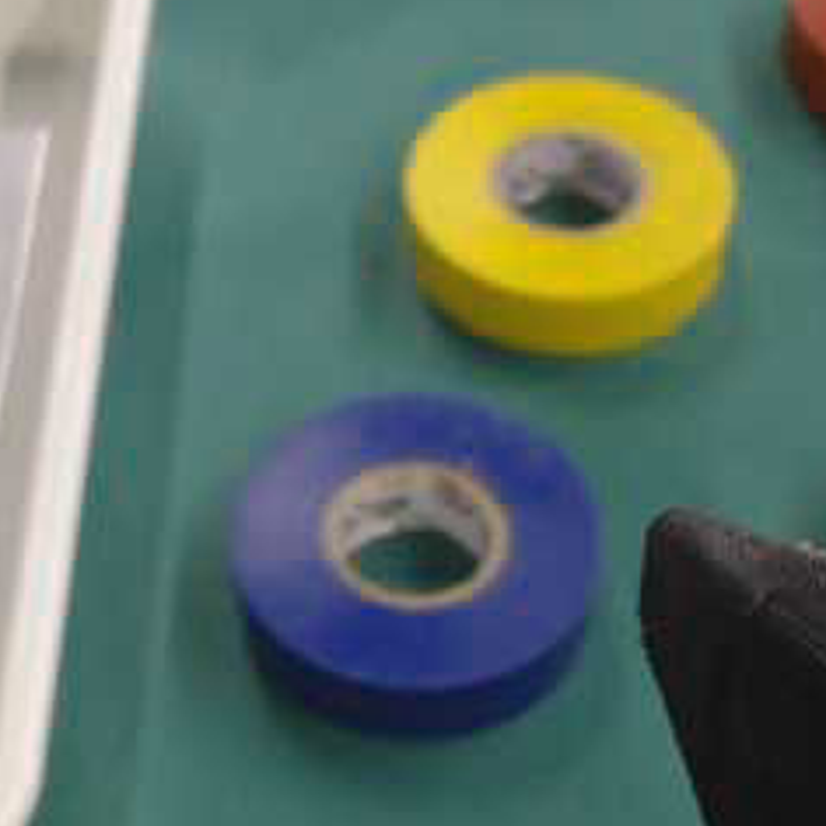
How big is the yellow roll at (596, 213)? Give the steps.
Actual size ≈ 7.2 cm
Opposite edges: (411, 213), (729, 213)
Size in the image = 729 - 411 = 318 px
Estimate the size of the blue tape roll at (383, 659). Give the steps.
Actual size ≈ 7.3 cm
Opposite edges: (232, 565), (600, 565)
Size in the image = 600 - 232 = 368 px
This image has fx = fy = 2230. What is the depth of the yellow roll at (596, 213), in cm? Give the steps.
Depth = focal length * actual size / size in the image = 2230 * 7.2 / 318 = 50.5 cm
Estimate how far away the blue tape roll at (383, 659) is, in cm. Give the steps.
Depth = focal length * actual size / size in the image = 2230 * 7.3 / 368 = 44.2 cm
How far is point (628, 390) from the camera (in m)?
0.496
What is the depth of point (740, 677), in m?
0.143
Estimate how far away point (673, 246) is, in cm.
49.7
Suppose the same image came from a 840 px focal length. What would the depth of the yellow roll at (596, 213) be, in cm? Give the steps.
Depth = focal length * actual size / size in the image = 840 * 7.2 / 318 = 19.0 cm
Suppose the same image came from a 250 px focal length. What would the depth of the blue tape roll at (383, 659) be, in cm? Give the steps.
Depth = focal length * actual size / size in the image = 250 * 7.3 / 368 = 5.0 cm
